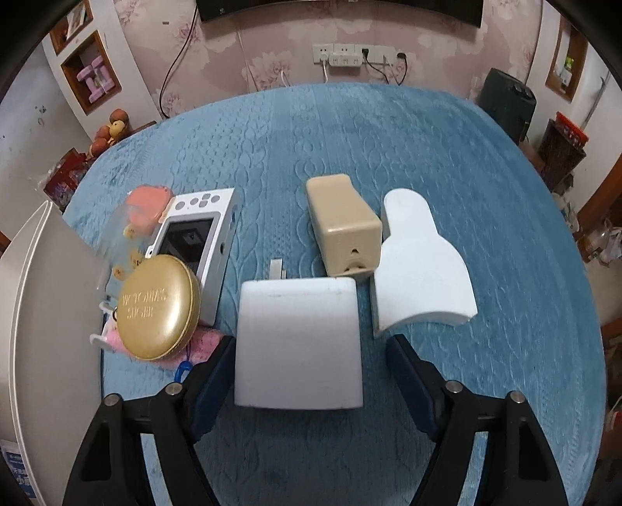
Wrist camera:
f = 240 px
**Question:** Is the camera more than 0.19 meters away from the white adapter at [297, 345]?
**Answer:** no

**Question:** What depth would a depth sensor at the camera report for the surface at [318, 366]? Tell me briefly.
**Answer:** 0.084 meters, roughly.

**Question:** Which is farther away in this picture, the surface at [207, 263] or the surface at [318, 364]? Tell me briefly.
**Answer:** The surface at [207, 263].

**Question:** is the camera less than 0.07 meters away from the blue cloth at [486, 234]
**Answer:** no

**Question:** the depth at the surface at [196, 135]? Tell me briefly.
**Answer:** 0.214 meters.

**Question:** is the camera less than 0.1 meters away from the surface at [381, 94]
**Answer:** no

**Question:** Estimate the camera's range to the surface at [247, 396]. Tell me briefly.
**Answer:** Close to 0.082 meters.

